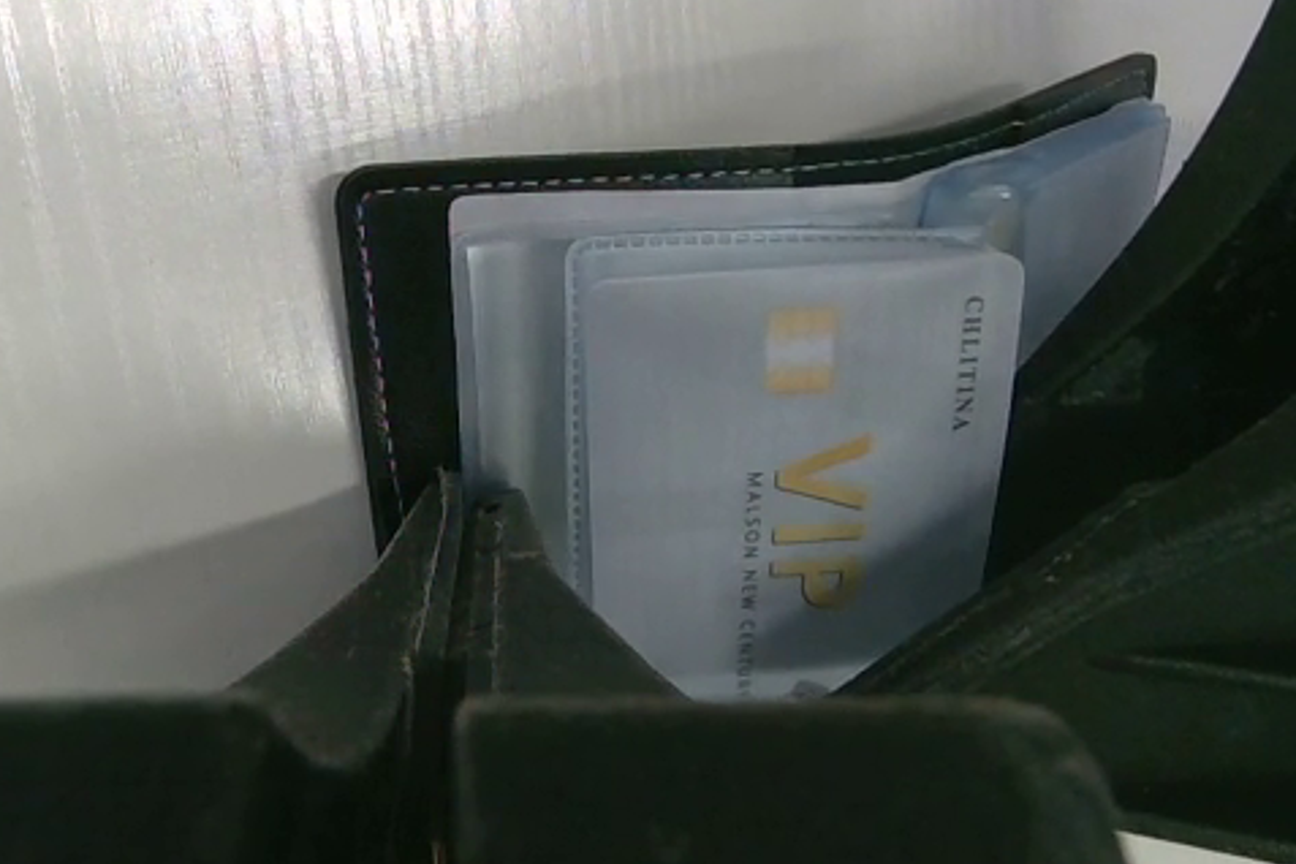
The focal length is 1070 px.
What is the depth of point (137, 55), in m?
0.125
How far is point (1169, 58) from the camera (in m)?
0.224
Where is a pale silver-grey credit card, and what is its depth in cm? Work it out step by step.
Pixel: (786, 395)
Opposite edges: (569, 463), (998, 463)
Size in pixels = 998 - 569 = 429 px
Actual size ≈ 5.7 cm
Depth = focal length · actual size / size in pixels = 1070 · 5.7 / 429 = 14.2 cm
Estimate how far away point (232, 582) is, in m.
0.140
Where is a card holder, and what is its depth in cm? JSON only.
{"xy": [395, 205], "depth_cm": 13.7}
